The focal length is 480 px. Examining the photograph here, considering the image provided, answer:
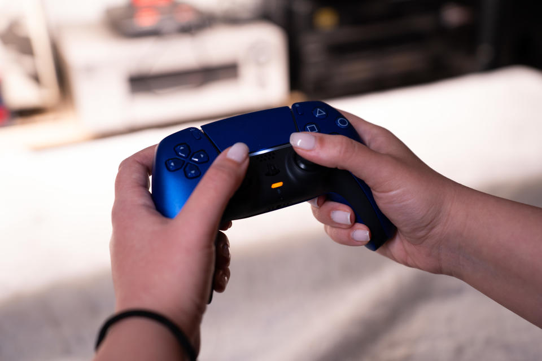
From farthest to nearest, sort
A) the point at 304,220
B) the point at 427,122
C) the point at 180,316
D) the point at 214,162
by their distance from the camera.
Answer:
the point at 427,122, the point at 304,220, the point at 214,162, the point at 180,316

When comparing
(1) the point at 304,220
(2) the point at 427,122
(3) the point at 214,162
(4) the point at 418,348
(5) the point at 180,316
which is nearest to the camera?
(5) the point at 180,316

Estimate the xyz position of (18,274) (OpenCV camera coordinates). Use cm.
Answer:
(-32, 12, 62)

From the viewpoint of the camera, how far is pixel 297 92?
2.59 meters

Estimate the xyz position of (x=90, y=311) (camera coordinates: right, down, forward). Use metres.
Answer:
(-0.23, 0.17, 0.61)

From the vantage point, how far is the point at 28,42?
2176 millimetres

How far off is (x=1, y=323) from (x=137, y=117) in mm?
1745

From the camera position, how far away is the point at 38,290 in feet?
1.99

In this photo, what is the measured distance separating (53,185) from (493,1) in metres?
2.25

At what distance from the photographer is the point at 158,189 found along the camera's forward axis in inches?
20.6

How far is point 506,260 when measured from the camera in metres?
0.56

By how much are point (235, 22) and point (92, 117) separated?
2.67 feet

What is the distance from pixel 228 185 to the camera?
1.51 feet

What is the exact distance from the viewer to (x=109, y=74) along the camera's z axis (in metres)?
2.11

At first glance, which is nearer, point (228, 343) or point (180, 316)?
point (180, 316)

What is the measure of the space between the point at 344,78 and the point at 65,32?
1.37 meters

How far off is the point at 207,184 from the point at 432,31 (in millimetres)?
2378

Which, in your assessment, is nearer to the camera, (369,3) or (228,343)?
(228,343)

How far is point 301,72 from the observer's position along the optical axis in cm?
244

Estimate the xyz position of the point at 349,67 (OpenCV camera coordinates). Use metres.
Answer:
(0.40, -0.57, 2.45)

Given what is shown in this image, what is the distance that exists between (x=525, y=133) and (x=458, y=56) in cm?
187

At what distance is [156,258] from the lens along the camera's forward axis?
0.43 meters

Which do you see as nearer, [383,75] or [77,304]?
[77,304]
